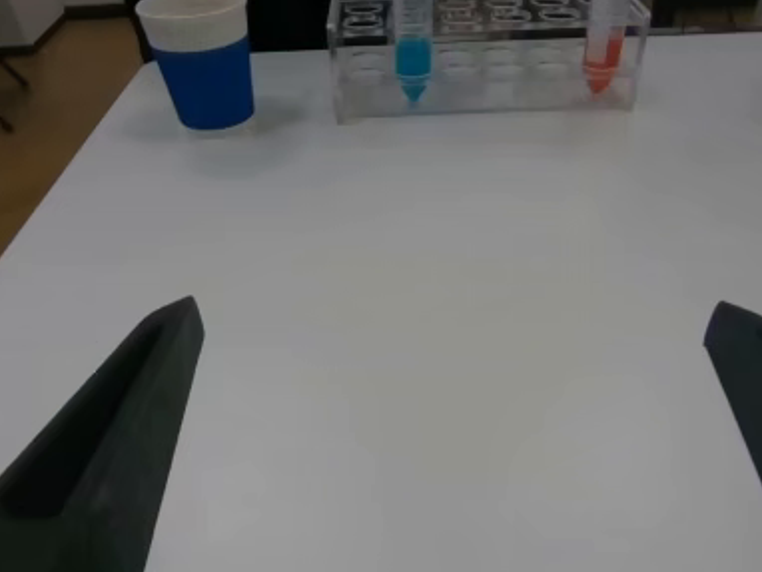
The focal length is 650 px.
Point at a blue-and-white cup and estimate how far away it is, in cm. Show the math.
Location: (212, 62)
Edges: (158, 62), (247, 56)
Span in pixels = √((247 − 158)² + (62 − 56)²) = 89 px
Actual span ≈ 6.3 cm
Depth = focal length × actual span / span in pixels = 650 × 6.3 / 89 = 46.0 cm
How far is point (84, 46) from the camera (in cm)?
273.3
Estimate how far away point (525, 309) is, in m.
0.34
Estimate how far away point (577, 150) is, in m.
0.46
